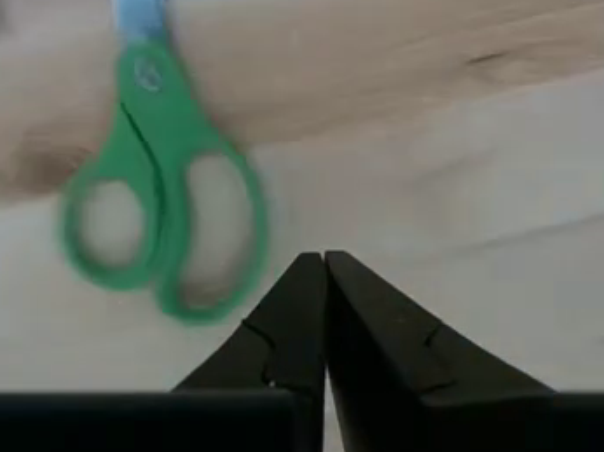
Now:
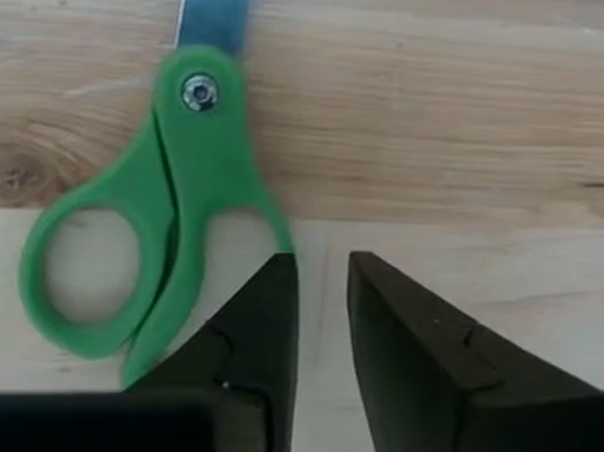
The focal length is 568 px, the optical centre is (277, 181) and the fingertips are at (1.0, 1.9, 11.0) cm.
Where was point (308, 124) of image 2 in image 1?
[236, 75]
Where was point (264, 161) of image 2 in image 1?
[213, 114]
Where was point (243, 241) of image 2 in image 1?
[213, 177]
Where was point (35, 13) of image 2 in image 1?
[19, 52]
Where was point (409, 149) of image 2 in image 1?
[320, 72]
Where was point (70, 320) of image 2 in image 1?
[108, 267]
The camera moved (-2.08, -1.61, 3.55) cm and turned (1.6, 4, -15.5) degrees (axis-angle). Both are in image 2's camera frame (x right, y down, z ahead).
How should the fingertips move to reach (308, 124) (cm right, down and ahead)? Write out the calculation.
Match in image 1: (236, 75)
Lens distortion: small
Without the rotation = (236, 75) rotated by (-1.6, -4, 15.5) degrees = (224, 78)
Disparity in x = 224 − 308 = -84 px
Pixels from centre = 224 − 277 = -53 px
Depth = (focal length × move right − pixels from centre × move ahead) ÷ disparity = (568 × (-2.08) − (-53) × 3.55) ÷ (-84) = (-1181.44 − (-188.15)) ÷ (-84) = -993.29 ÷ (-84) = 11.8 cm
Right of the camera = (x − centre x) × depth ÷ focal length = (308 − 277) × 11.8 ÷ 568 = 0.6 cm
Down from the camera = (y − centre y) × depth ÷ focal length = (124 − 181) × 11.8 ÷ 568 = -1.2 cm
From the fingertips = (right, down, depth) − fingertips = (0.6, -1.2, 11.8) − (1.0, 1.9, 11.0) = (-0.4, -3.1, 0.8) cm
Between the fingers? no
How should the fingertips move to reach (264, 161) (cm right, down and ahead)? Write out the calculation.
Match in image 1: (213, 114)
Lens distortion: small
Without the rotation = (213, 114) rotated by (-1.6, -4, 15.5) degrees = (192, 109)
Disparity in x = 192 − 264 = -72 px
Pixels from centre = 192 − 277 = -85 px
Depth = (focal length × move right − pixels from centre × move ahead) ÷ disparity = (568 × (-2.08) − (-85) × 3.55) ÷ (-72) = (-1181.44 − (-301.75)) ÷ (-72) = -879.69 ÷ (-72) = 12.2 cm
Right of the camera = (x − centre x) × depth ÷ focal length = (264 − 277) × 12.2 ÷ 568 = -0.3 cm
Down from the camera = (y − centre y) × depth ÷ focal length = (161 − 181) × 12.2 ÷ 568 = -0.4 cm
From the fingertips = (right, down, depth) − fingertips = (-0.3, -0.4, 12.2) − (1.0, 1.9, 11.0) = (-1.3, -2.3, 1.2) cm
Between the fingers? no
